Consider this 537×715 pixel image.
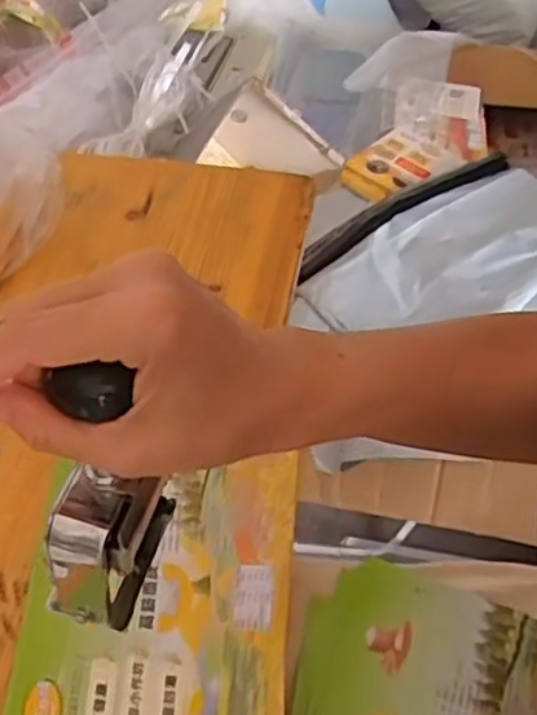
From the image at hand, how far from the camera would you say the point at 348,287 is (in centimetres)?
94.0

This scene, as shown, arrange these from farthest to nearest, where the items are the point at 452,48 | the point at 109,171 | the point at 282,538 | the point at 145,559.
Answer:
the point at 452,48, the point at 109,171, the point at 282,538, the point at 145,559

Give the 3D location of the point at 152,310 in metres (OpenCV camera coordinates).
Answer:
(-0.038, -0.015, 0.253)

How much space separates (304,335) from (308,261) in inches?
26.17

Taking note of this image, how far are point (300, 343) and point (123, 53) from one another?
99.5 centimetres

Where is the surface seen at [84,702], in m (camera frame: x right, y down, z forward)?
(-0.093, 0.173, 0.415)

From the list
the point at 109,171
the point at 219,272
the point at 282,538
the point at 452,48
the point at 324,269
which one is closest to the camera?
the point at 282,538

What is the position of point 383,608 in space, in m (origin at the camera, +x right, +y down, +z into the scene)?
(0.067, 0.145, 0.480)

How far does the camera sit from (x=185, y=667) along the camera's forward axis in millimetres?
435

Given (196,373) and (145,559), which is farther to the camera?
(145,559)

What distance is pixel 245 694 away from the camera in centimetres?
43.1

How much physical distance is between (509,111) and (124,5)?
0.658 m

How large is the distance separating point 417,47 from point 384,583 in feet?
3.155

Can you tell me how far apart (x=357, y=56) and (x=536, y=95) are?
0.336 metres

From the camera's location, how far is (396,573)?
1.610 feet

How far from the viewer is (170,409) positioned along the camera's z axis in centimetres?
27.0

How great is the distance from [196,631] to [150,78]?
77.9cm

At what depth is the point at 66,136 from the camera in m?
0.992

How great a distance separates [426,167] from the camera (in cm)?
108.0

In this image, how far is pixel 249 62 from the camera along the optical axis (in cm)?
129.3

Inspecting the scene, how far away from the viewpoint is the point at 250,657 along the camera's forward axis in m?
0.436

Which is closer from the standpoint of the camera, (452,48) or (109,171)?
(109,171)
